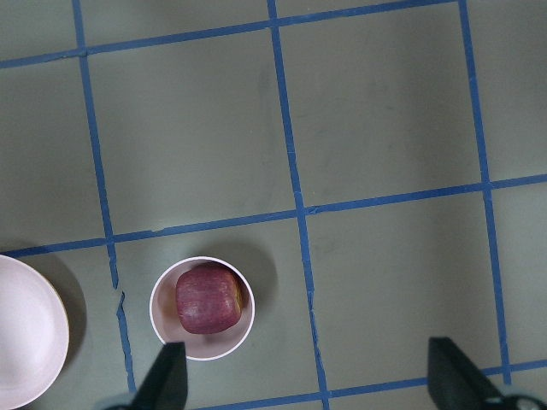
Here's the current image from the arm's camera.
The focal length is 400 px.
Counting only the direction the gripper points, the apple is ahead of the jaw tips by 271 millimetres.
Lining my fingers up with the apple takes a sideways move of 90 millimetres to the left.
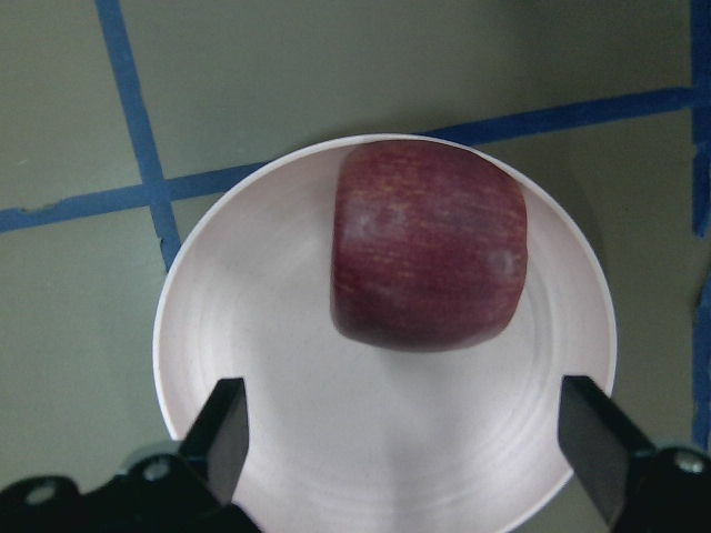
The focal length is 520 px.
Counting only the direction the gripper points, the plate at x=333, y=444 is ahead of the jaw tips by 86 millimetres.
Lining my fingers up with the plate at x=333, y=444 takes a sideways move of 29 millimetres to the left.
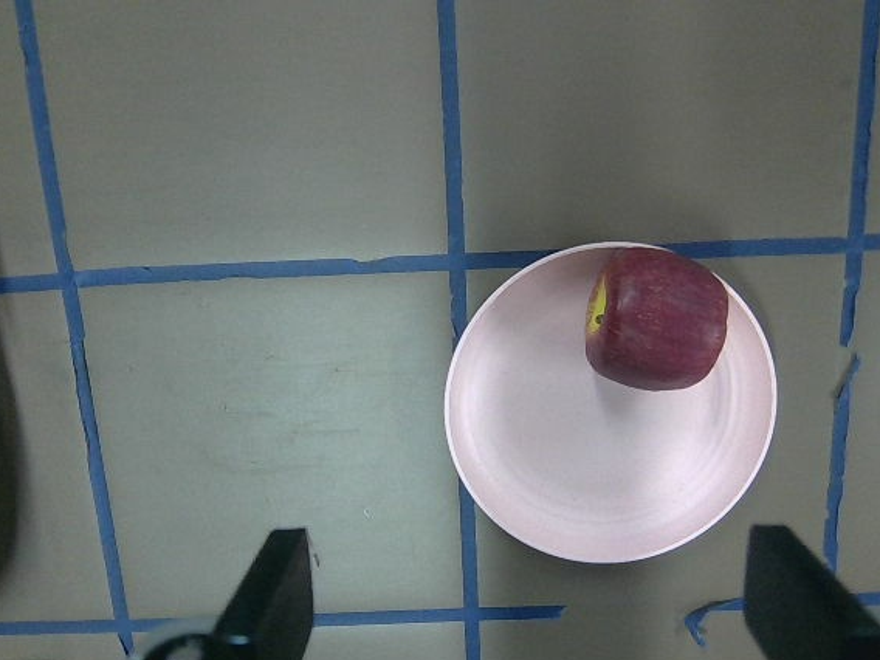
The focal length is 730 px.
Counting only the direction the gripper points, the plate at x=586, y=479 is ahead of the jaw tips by 295 millimetres.
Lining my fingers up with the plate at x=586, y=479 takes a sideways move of 54 millimetres to the right.
